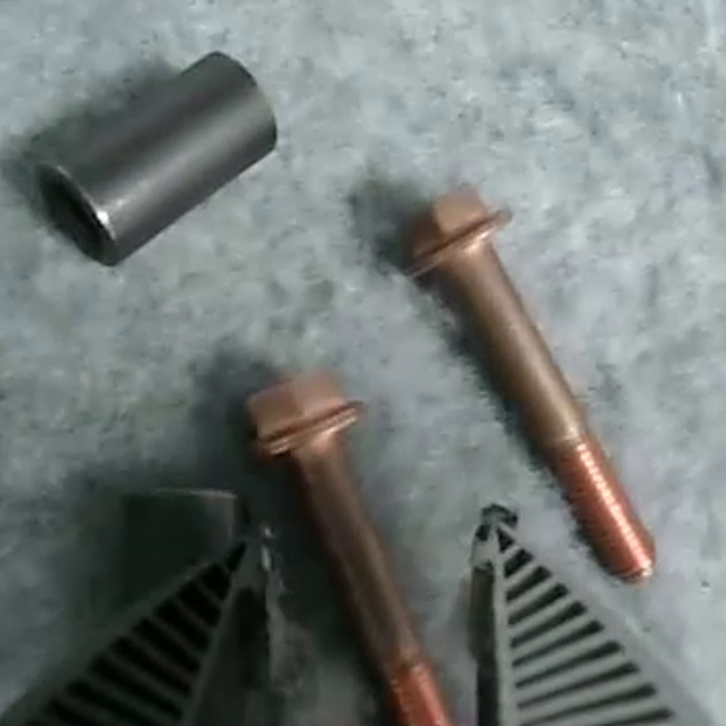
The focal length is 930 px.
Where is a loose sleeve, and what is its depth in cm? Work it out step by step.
Pixel: (160, 158)
Endpoints: (54, 219), (264, 96)
Apparent size = sqrt((264 - 54)**2 + (219 - 96)**2) = 243 px
Real size ~ 3.7 cm
Depth = focal length * real size / apparent size = 930 * 3.7 / 243 = 14.2 cm
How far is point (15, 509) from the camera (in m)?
0.14
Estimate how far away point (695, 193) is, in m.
0.19
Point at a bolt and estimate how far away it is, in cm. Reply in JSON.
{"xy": [364, 592], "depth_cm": 14.2}
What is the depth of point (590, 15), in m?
0.19
